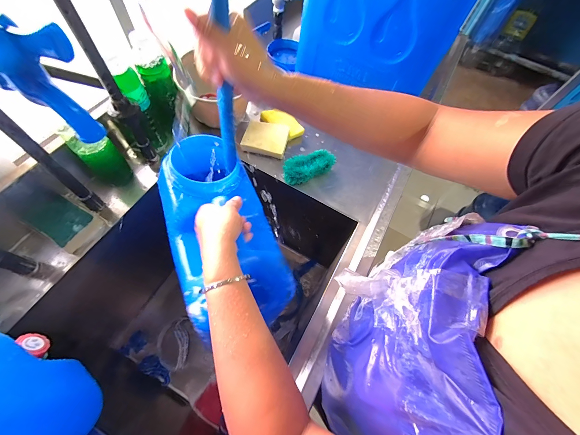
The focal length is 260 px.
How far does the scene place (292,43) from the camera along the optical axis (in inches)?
31.13

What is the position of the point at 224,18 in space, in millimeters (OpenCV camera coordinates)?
(-65, -198, 260)

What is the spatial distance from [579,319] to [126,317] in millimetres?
917

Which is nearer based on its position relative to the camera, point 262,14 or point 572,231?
point 572,231

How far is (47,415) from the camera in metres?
0.29

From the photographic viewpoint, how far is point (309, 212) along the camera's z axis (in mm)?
701

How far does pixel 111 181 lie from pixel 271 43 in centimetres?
59.2

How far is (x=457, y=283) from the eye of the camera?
214 mm

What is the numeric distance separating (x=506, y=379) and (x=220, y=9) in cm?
37.5

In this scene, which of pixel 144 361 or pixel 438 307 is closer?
pixel 438 307

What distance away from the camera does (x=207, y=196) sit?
42.6 centimetres

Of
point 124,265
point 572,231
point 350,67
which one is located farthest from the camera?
point 124,265

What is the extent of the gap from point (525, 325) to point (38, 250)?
0.70 metres

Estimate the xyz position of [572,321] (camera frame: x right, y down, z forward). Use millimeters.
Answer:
(175, 64, 162)

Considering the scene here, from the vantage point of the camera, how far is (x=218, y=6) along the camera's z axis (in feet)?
0.82

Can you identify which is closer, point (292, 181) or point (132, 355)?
point (292, 181)

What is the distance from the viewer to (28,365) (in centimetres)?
30.2

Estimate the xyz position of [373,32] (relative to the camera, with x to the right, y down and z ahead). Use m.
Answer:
(0.167, -0.370, 0.522)

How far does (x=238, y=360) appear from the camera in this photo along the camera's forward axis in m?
0.25

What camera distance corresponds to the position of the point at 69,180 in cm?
45.5

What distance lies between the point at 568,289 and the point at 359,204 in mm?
433

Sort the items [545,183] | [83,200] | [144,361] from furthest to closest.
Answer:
1. [144,361]
2. [83,200]
3. [545,183]

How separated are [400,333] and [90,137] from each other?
0.31 meters
